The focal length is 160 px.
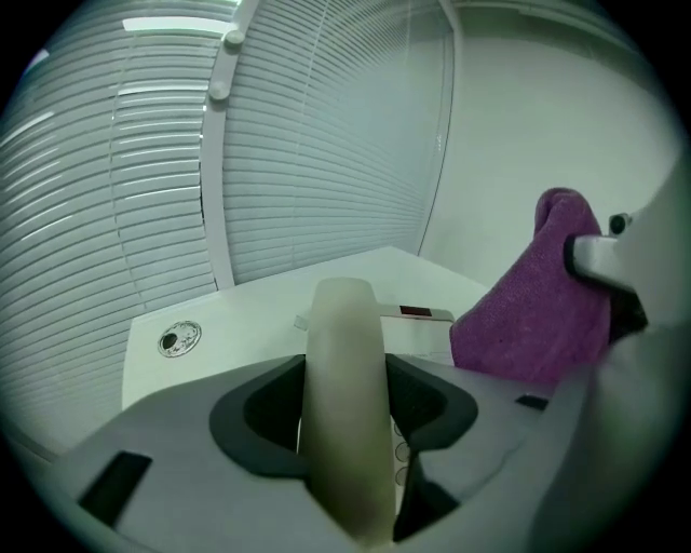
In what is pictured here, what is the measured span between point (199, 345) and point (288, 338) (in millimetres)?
122

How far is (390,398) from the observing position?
0.082 meters

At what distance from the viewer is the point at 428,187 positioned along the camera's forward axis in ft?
2.670

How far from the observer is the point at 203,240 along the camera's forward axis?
22.4 cm

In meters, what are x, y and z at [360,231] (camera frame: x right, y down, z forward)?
(0.048, -0.152, 0.542)

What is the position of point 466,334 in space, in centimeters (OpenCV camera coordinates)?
(8.7, 4.2, 9.8)

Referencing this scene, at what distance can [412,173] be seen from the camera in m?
0.629

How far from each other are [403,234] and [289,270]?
0.628 meters

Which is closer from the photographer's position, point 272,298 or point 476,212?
point 272,298

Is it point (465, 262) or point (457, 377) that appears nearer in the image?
point (457, 377)

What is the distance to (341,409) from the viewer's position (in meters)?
0.070

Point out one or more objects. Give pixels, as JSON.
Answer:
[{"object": "round cable grommet", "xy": [180, 339]}, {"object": "cloth", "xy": [534, 314]}]

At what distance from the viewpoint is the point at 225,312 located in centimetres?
22.0

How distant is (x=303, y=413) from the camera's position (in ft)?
0.245

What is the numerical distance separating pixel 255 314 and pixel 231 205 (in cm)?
20.0

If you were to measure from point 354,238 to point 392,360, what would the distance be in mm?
483

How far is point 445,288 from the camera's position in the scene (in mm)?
409

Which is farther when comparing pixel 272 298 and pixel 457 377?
pixel 272 298
